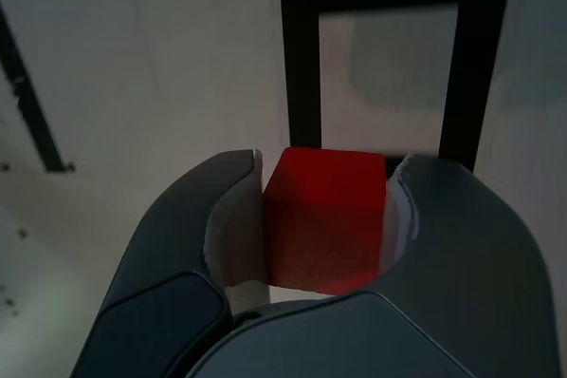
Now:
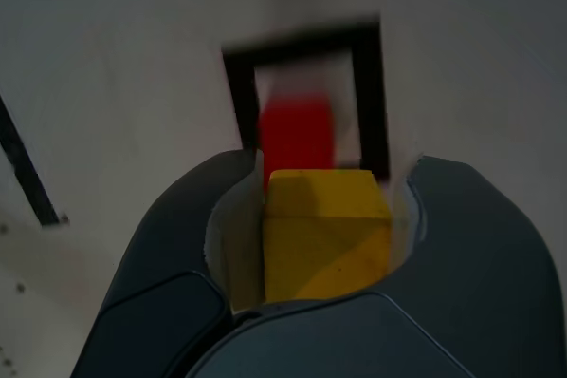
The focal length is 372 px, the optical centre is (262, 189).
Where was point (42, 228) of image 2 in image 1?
[46, 173]
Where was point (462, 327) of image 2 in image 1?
on the gripper
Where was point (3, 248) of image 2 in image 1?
[5, 188]
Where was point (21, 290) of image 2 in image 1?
[23, 235]
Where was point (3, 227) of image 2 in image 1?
[5, 166]
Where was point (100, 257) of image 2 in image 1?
[108, 215]
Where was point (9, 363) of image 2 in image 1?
[11, 303]
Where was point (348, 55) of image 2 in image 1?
[453, 6]
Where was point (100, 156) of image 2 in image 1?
[114, 100]
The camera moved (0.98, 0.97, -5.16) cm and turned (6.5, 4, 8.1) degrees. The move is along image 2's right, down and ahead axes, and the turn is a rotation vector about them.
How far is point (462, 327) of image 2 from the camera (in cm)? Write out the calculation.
Same point in image 1: it moves with the camera, so can't triangulate
Estimated depth ≈ 5.8 cm
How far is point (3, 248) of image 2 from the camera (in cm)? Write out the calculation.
Same point in image 1: (5, 188)
Lens distortion: small
Without the rotation = (5, 188) rotated by (-6.5, -4, -8.1) degrees = (-33, 272)
Disparity in x = -33 - 3 = -36 px
Pixels from centre = -33 - 262 = -295 px
Depth = (focal length × move right - pixels from centre × move ahead) / disparity = (372 × 0.98 - (-295) × (-5.16)) / (-36) = (364.56 - 1522.2) / (-36) = -1157.64 / (-36) = 32.2 cm
